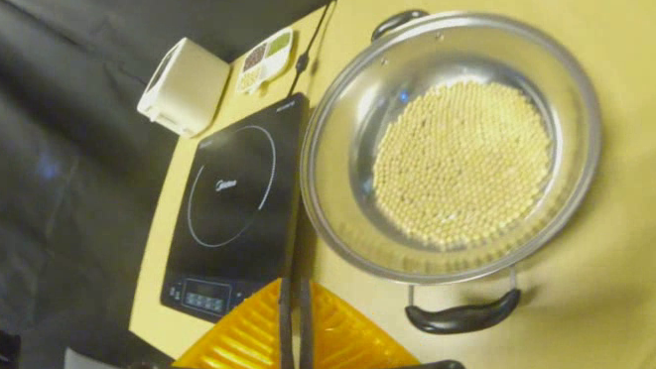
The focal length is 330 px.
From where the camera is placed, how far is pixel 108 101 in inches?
27.77

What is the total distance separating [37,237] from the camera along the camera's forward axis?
59.1 centimetres

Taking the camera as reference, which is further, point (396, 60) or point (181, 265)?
point (181, 265)

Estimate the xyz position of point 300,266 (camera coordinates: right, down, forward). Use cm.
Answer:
(-3.1, 11.0, 36.2)

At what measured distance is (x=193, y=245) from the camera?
42.7 cm

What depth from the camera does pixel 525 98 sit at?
0.251m

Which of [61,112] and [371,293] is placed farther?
[61,112]

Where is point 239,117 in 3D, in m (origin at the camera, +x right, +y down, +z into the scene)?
(-0.167, -0.143, 0.575)

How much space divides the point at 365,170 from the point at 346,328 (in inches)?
9.72

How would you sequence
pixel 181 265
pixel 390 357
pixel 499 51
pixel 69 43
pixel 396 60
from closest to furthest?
pixel 390 357
pixel 499 51
pixel 396 60
pixel 181 265
pixel 69 43

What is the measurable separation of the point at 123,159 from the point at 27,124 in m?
0.326

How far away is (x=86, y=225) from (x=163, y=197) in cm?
28.5

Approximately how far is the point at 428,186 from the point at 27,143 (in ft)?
3.083

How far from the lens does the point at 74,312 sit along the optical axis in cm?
64.6

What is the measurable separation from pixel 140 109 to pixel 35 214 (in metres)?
0.491

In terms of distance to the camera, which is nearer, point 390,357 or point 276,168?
point 390,357

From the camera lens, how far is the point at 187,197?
1.604 ft

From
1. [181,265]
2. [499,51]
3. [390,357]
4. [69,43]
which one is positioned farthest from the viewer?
[69,43]

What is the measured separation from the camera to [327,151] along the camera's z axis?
1.065 ft

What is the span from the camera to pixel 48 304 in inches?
23.02

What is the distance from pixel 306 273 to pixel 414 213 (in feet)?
0.488

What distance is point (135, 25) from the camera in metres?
0.547

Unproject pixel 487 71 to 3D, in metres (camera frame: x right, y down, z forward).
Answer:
(0.170, -0.126, 0.282)
